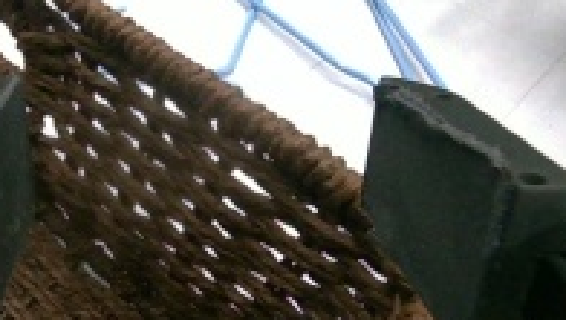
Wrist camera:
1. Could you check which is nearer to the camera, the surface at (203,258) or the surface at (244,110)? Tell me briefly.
The surface at (244,110) is the nearer one.
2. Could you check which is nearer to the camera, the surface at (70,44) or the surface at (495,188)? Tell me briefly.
The surface at (495,188) is the nearer one.
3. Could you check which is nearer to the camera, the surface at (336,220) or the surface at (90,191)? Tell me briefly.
The surface at (336,220) is the nearer one.
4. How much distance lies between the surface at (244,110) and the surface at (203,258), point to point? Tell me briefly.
Roughly 56 mm.
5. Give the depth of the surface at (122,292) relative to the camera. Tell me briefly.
It's 233 mm away.
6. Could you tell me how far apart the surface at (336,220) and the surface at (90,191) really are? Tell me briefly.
I get 98 mm.
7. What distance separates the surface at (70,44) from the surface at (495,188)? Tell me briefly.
Best guess: 139 mm.
